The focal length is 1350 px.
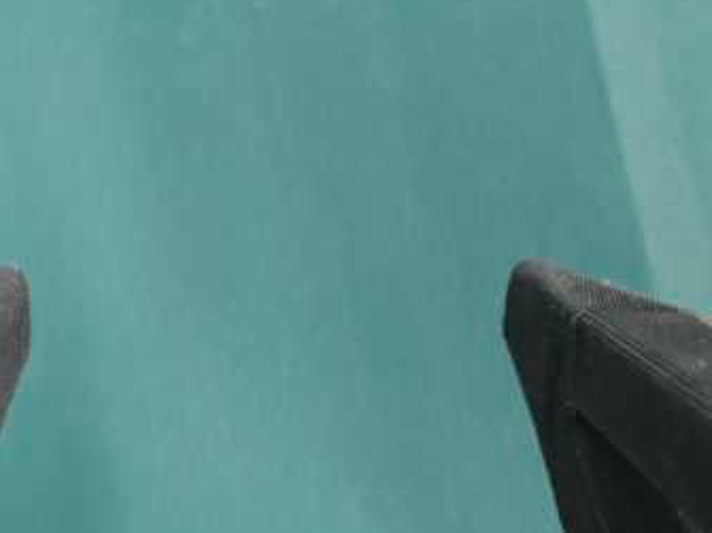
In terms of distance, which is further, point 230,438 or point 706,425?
point 230,438

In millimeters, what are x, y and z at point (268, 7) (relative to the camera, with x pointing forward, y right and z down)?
(286, -18, -55)

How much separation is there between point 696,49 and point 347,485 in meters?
0.112

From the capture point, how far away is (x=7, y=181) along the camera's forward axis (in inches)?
10.90

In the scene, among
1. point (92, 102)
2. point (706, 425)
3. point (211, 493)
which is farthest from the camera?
point (92, 102)

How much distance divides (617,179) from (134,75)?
0.331ft

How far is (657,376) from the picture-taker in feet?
0.398

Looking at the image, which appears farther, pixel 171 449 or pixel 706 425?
pixel 171 449

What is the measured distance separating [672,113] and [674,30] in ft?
0.059

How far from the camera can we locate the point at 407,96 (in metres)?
0.280

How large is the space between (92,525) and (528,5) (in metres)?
0.138

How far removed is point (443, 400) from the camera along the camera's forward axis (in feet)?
0.864

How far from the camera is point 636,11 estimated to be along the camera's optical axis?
0.929 feet

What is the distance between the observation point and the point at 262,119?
27.9cm

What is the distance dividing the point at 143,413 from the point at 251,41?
0.081 meters

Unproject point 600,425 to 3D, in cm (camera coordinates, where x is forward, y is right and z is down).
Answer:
(13.4, 2.4, 1.5)

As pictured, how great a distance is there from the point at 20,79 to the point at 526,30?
0.349ft

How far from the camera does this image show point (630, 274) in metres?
0.269

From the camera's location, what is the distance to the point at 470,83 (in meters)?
0.280

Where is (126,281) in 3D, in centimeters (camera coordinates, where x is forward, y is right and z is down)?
(27.1, -4.6, 0.3)

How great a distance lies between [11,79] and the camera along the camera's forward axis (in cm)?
28.3

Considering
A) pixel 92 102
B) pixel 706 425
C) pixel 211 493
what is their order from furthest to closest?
pixel 92 102, pixel 211 493, pixel 706 425
